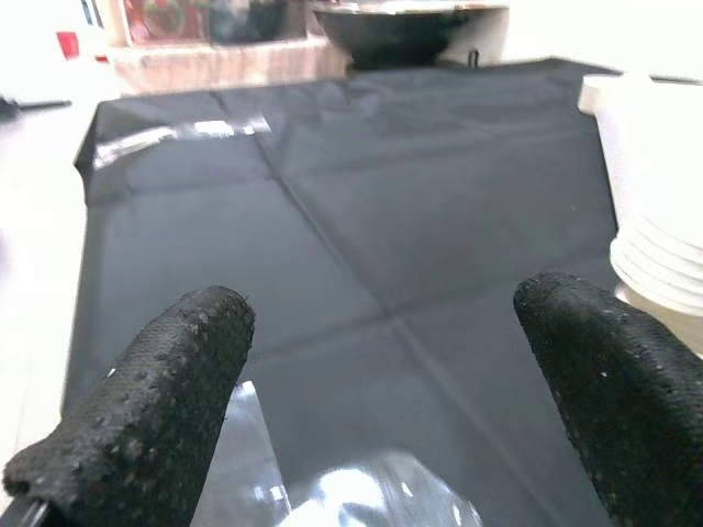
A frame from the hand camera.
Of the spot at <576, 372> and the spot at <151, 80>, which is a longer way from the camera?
The spot at <151, 80>.

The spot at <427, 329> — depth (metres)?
0.229 m.

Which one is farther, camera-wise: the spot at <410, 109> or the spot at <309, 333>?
The spot at <410, 109>.

